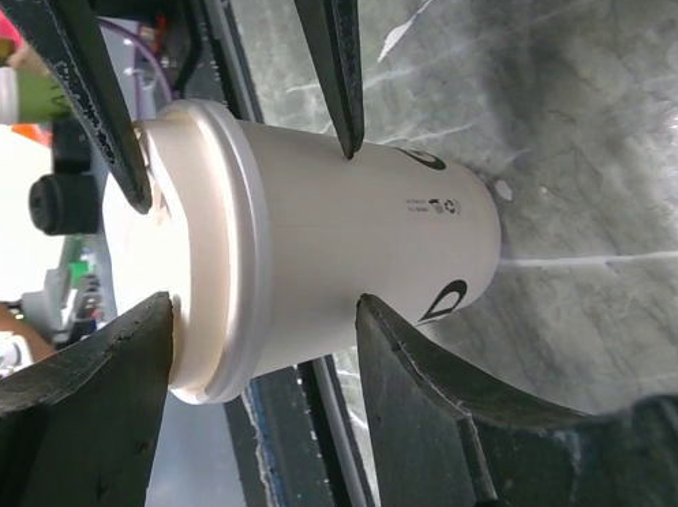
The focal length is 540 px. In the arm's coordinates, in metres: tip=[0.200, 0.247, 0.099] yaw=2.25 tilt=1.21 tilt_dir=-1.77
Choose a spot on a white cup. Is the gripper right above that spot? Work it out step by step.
White cup: at (268, 232)
Going straight down, the gripper lands at: (467, 283)
Error right in the picture ≈ 0.020 m (as if seen from straight overhead; perspective puts the point's pixel left of the landing spot)
Error up in the picture ≈ 0.022 m
Picture right, in the arm's axes = (cos(yaw), sin(yaw)) = (cos(2.25), sin(2.25)) = (-0.628, 0.778)
Picture up, in the arm's axes = (-sin(yaw), cos(yaw)) = (-0.778, -0.628)
Move = error right × picture right + error up × picture up = 0.020 × (-0.628, 0.778) + 0.022 × (-0.778, -0.628) = (-0.030, 0.002) m
New position = tip + move = (0.200, 0.247) + (-0.030, 0.002) = (0.170, 0.249) m
Distance to move = √((-0.030)² + 0.002²) = 0.030 m
Lined up (within 0.02 m)? 0.030 ≥ 0.02, so no
